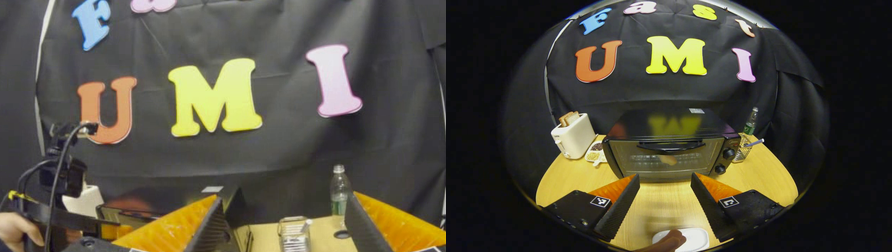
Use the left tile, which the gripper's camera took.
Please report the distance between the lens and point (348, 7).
around 832 millimetres
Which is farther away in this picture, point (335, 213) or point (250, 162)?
point (250, 162)
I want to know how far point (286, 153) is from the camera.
around 884 millimetres
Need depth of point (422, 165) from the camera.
around 738 millimetres
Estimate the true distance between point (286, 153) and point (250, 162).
around 140 millimetres
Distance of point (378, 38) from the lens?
around 804 millimetres
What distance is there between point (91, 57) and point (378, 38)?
around 1315 millimetres
